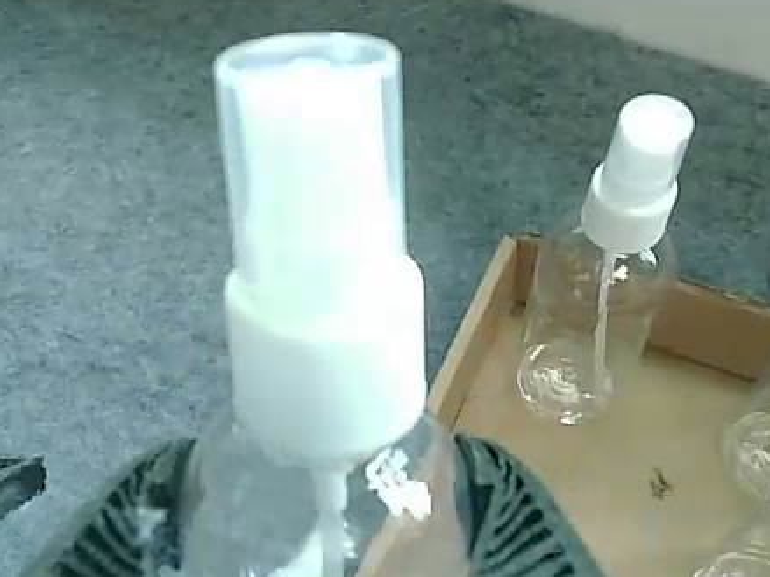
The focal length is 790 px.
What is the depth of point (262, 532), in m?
0.10
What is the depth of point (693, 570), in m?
0.27
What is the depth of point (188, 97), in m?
0.42
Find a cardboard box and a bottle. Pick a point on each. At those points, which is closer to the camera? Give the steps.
Cardboard box: at (712, 341), depth ≈ 29.7 cm
Bottle: at (607, 262), depth ≈ 22.8 cm
Comparison: 22.8 < 29.7
Answer: bottle
